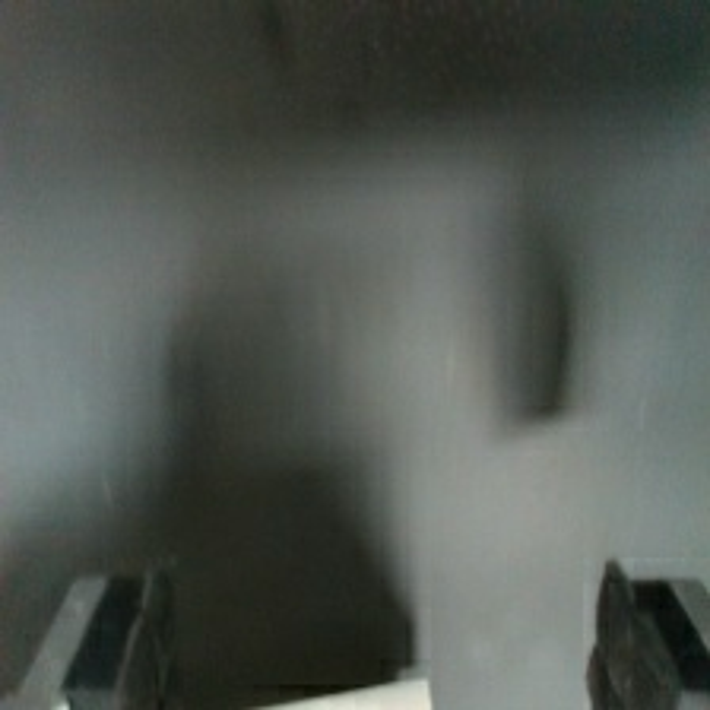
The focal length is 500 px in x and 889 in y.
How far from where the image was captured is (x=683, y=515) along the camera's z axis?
0.115 metres

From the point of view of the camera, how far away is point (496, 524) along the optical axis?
0.368ft

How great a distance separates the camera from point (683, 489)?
0.113m
